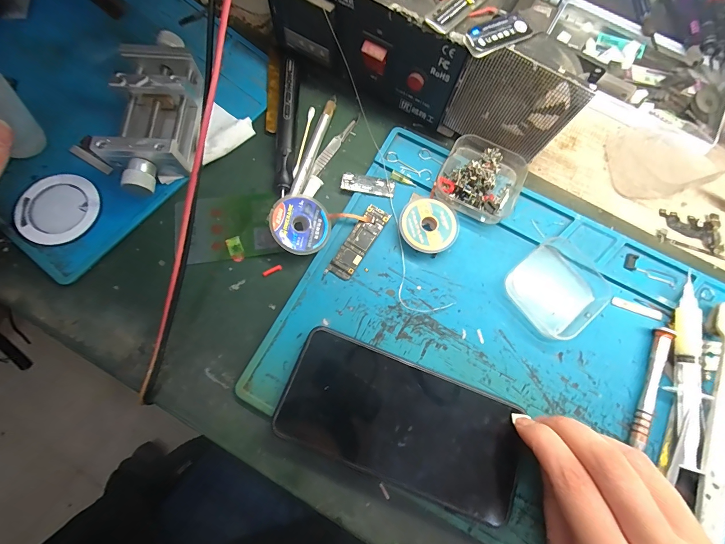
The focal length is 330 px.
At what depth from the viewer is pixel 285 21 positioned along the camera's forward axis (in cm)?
25.9

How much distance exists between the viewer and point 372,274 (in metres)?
0.253

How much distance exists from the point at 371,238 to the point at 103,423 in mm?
954

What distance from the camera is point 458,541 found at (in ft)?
0.690

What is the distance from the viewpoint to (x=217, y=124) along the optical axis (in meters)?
0.272

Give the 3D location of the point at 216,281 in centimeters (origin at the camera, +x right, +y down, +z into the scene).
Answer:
(-10.9, 0.7, 24.8)

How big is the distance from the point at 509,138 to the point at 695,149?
0.583 ft

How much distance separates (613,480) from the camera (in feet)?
0.546

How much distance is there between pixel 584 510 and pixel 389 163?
25.0 cm

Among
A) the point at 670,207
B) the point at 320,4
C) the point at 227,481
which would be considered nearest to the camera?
the point at 320,4

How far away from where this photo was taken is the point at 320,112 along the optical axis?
29.0 centimetres

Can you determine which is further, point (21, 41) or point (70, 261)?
point (21, 41)

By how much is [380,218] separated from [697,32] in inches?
15.19

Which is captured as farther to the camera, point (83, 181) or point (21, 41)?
point (21, 41)

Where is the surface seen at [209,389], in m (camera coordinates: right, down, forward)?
(-0.105, 0.080, 0.227)

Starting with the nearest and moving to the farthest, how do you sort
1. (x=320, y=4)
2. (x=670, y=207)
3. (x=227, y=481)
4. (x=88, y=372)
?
(x=320, y=4) < (x=670, y=207) < (x=227, y=481) < (x=88, y=372)

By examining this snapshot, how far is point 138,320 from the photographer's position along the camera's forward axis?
0.238 m

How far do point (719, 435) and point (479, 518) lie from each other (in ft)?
0.559

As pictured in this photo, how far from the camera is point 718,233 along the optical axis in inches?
10.87

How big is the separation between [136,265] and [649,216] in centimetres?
41.9

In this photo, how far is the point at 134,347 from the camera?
23.1 centimetres

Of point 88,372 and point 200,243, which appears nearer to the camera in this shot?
point 200,243

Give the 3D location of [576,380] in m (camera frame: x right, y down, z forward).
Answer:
(0.155, 0.078, 0.239)
